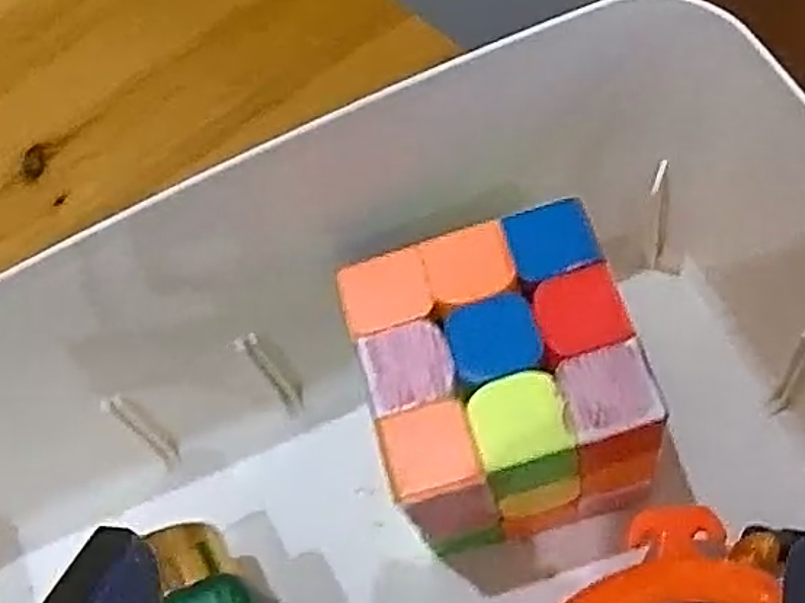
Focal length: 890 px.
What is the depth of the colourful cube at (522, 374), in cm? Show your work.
Real size ≈ 5.4 cm
Opposite edges: (375, 418), (639, 340)
Size in pixels = sqrt((639 - 375)^2 + (418 - 340)^2) = 275 px
Distance = focal length * real size / size in pixels = 890 * 5.4 / 275 = 17.5 cm
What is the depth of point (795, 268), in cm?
18.7
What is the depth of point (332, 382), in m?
0.237
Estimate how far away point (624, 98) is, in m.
0.197
